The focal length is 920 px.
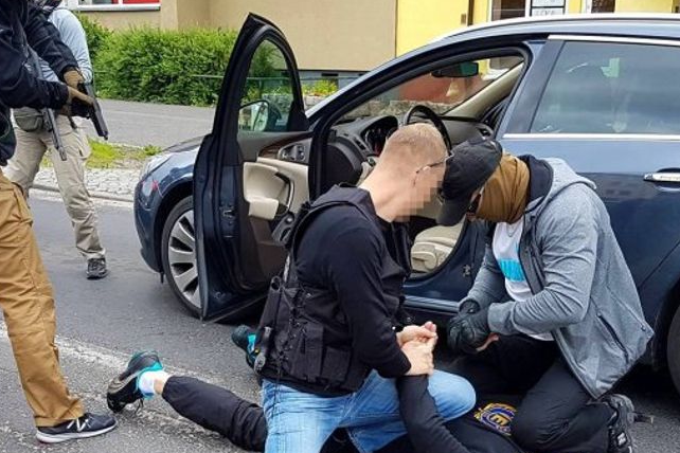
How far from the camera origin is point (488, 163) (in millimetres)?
3099

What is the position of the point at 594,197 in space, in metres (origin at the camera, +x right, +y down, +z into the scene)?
(0.88, -0.10, 3.26)

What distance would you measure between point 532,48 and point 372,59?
1392cm

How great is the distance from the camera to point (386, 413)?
3012 millimetres

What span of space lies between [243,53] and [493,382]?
1.81 m

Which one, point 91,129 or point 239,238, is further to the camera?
point 91,129

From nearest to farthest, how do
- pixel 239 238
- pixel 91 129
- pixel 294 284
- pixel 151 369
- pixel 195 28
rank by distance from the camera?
pixel 294 284
pixel 151 369
pixel 239 238
pixel 91 129
pixel 195 28

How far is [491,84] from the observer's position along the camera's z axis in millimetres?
5298

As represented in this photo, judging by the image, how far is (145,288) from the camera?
18.6 ft

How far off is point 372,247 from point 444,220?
0.76 m

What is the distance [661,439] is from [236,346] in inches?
79.8

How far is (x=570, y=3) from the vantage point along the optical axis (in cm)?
1577

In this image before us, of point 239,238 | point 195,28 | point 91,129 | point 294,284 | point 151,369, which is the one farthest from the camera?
point 195,28

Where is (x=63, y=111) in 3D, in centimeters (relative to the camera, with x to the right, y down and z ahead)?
(-112, -46, 370)

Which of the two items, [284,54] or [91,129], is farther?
[91,129]

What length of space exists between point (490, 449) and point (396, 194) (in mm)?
941

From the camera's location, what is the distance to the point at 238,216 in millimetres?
4316

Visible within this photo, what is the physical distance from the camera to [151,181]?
5.18 m

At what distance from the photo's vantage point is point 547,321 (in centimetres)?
317

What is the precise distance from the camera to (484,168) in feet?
10.1

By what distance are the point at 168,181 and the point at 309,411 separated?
255cm

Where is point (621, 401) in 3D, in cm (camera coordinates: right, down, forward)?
(101, 63, 333)

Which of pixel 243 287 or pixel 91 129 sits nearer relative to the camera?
pixel 243 287
